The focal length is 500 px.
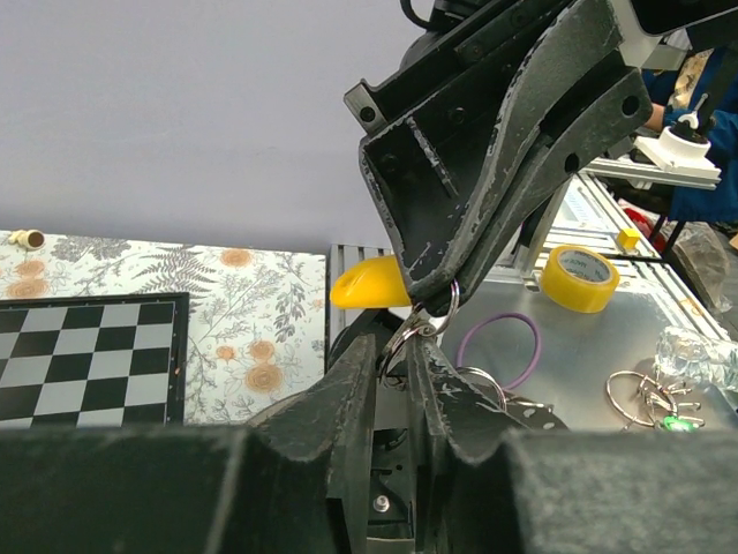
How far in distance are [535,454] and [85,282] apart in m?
0.685

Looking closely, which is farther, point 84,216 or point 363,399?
point 84,216

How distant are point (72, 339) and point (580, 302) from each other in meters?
0.633

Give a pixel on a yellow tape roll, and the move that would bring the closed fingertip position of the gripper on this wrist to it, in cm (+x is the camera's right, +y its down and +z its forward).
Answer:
(580, 278), offset (30.7, -1.8, 56.8)

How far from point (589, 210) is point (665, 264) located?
184mm

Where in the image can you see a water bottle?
(736, 364)

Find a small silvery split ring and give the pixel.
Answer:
(432, 315)

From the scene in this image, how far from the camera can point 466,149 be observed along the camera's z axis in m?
0.169

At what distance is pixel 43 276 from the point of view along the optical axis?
24.32 inches

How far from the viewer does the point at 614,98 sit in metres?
0.170

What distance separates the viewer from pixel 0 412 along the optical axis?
0.450 m

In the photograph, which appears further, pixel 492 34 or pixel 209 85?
pixel 209 85

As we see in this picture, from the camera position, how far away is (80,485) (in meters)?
0.032

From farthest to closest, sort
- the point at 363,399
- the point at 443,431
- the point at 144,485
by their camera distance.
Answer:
the point at 363,399 > the point at 443,431 > the point at 144,485

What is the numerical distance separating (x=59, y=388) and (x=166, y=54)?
14.78 inches

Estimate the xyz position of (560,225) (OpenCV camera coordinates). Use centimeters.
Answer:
(35.4, -9.4, 88.8)

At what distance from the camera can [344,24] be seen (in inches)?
22.37

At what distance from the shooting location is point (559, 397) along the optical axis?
0.569m

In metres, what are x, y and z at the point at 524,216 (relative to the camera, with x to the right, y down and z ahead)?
(0.050, -0.019, 0.156)

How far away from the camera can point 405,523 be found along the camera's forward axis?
424 mm
